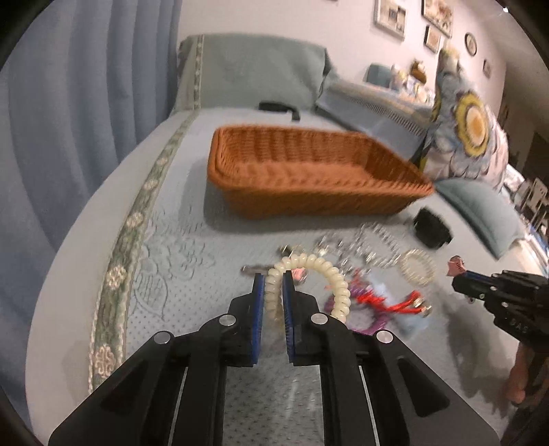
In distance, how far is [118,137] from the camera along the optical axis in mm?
467

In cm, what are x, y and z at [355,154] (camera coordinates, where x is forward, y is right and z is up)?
(36.3, 15.5, 13.7)

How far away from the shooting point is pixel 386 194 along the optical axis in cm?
20.3

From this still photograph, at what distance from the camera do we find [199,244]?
202mm

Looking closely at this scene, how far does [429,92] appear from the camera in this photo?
3.206 ft

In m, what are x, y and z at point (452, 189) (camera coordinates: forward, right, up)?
(0.390, 0.456, 0.095)

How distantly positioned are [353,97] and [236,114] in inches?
20.21

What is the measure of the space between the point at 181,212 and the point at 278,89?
1.003 m

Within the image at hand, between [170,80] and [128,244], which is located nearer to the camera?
[128,244]

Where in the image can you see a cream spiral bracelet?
(329, 274)

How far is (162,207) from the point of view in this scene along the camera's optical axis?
244 mm

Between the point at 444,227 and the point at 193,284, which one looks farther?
the point at 444,227

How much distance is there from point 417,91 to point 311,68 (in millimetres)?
744

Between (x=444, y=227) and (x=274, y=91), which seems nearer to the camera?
(x=444, y=227)

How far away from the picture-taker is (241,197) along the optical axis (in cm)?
19.7

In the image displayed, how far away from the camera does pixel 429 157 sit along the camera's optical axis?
1.369ft

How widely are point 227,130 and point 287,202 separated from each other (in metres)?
0.172

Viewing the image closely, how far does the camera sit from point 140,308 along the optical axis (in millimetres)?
141
